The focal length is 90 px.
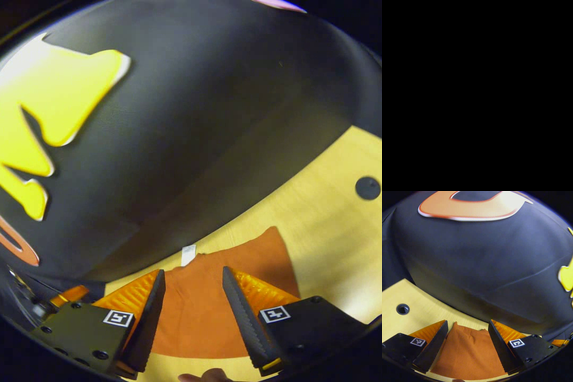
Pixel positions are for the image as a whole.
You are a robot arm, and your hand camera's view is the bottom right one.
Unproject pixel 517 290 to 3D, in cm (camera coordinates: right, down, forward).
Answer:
(8.9, 1.0, 17.3)

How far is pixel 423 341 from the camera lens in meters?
0.057

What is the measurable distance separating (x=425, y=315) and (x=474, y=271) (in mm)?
277

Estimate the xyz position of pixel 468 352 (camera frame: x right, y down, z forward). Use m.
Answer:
(-0.025, 0.269, 0.217)

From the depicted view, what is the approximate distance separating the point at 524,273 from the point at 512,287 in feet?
0.148

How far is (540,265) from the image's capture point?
4.96 inches

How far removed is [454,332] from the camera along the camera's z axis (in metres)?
0.253

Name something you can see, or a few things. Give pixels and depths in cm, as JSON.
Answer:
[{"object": "orange garment", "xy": [469, 352], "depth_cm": 21.5}]

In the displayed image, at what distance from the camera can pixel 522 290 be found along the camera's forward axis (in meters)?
0.170

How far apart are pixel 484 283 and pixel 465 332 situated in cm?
22.7

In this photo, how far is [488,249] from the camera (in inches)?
5.14

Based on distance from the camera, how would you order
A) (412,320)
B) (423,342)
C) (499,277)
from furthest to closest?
(412,320) > (499,277) > (423,342)

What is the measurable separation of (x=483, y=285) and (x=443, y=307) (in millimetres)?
244

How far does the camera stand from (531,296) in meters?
0.176

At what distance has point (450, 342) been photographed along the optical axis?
0.720 ft

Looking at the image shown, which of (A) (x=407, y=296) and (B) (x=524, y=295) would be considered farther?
(A) (x=407, y=296)

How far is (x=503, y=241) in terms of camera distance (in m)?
0.118

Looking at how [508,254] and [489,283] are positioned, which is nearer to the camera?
[508,254]
